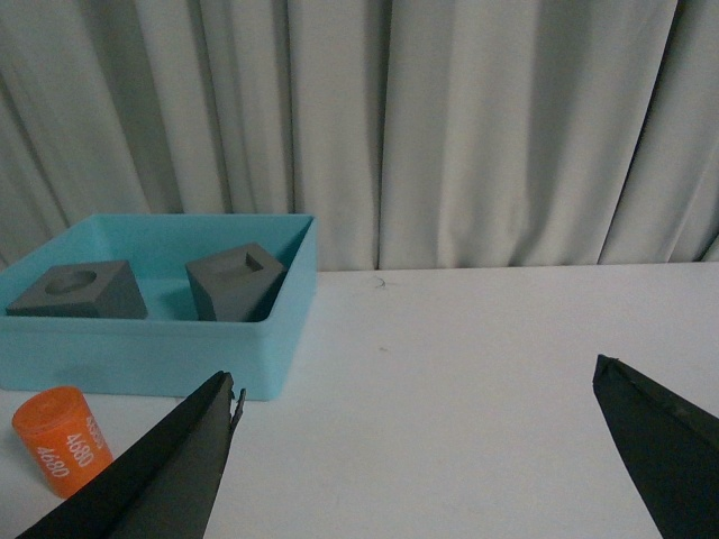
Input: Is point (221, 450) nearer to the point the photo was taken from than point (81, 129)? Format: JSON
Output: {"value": true}
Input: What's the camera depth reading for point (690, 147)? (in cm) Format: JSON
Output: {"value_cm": 52.3}
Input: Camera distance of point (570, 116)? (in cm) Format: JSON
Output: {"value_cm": 51.7}
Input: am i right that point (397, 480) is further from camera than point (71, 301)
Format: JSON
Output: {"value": false}
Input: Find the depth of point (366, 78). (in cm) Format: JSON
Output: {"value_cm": 50.5}
